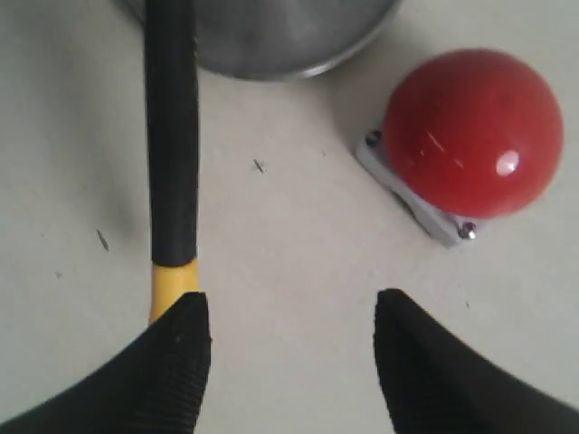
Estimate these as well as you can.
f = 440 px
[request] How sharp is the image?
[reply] Slightly soft and blurry
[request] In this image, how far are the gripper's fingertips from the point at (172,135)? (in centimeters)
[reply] 9.9 centimeters.
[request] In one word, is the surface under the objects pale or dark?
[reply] Pale
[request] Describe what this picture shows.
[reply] Two black gripper fingers reach over a pale surface holding a shiny red dome on a grey base, a black and yellow rod, and a round grey metal object at the top edge.
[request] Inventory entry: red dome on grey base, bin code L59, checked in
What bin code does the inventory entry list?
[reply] The bin code listed is L59.
